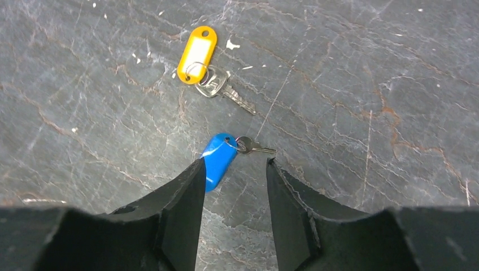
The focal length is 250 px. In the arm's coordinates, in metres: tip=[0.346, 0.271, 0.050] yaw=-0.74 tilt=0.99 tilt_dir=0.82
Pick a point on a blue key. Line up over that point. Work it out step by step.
Blue key: at (218, 153)
Where the gripper would land: (235, 163)
Gap right in the image ≈ -0.012 m
Gap up in the image ≈ 0.008 m
Image right, in the arm's axes = (cos(yaw), sin(yaw)) = (cos(-0.74), sin(-0.74)) = (0.738, -0.674)
Image up, in the arm's axes = (-sin(yaw), cos(yaw)) = (0.674, 0.738)
Move = gap right × image right + gap up × image up = -0.012 × (0.738, -0.674) + 0.008 × (0.674, 0.738) = (-0.003, 0.014) m
Target = tip + move = (0.346, 0.271) + (-0.003, 0.014) = (0.343, 0.285) m
Distance to move = √((-0.003)² + 0.014²) = 0.014 m
Already lined up (within 0.02 m)? 0.014 < 0.02, so yes
